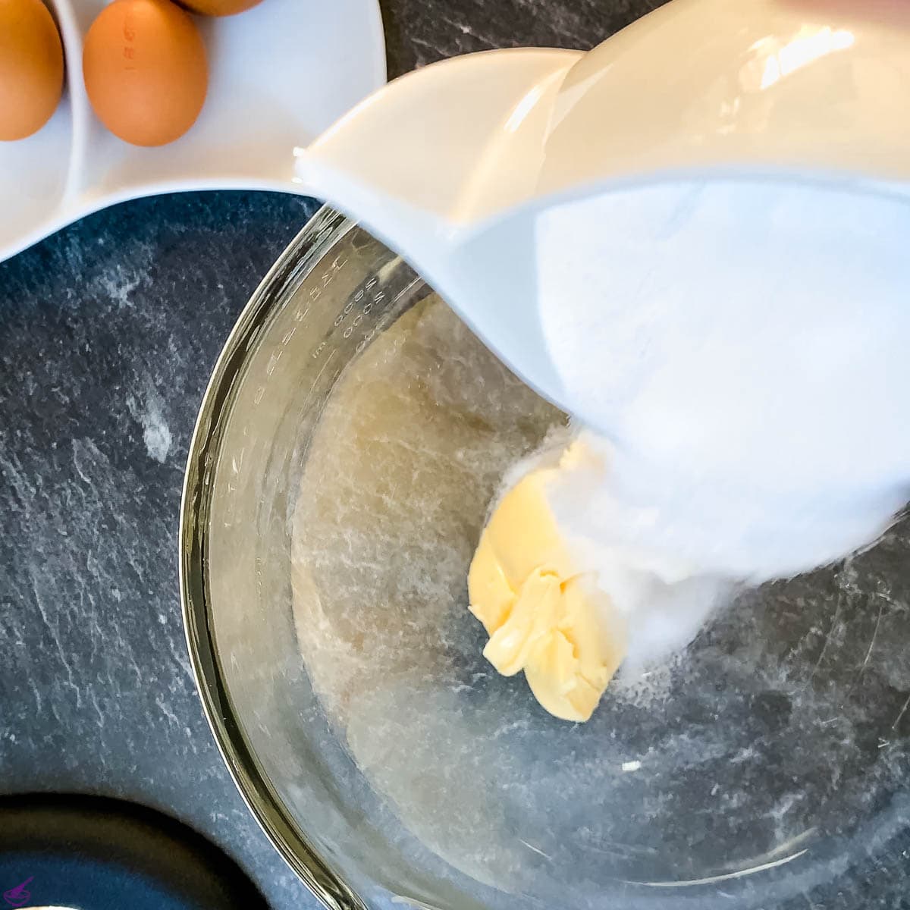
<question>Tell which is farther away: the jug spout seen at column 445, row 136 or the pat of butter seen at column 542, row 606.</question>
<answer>pat of butter</answer>
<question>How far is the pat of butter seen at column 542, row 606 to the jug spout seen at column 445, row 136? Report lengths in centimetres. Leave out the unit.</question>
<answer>18.8</answer>
